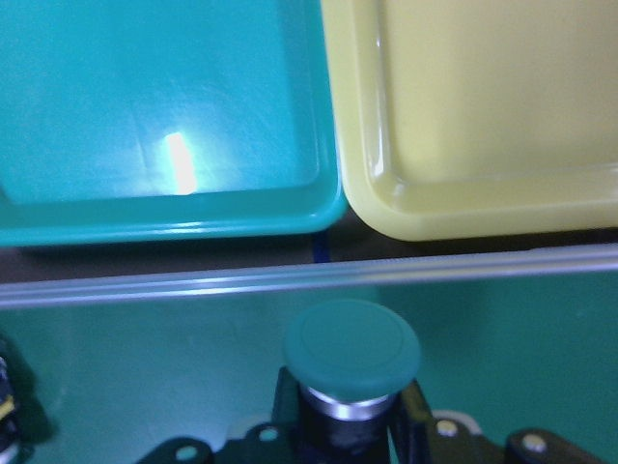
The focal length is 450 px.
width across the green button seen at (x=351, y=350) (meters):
0.037
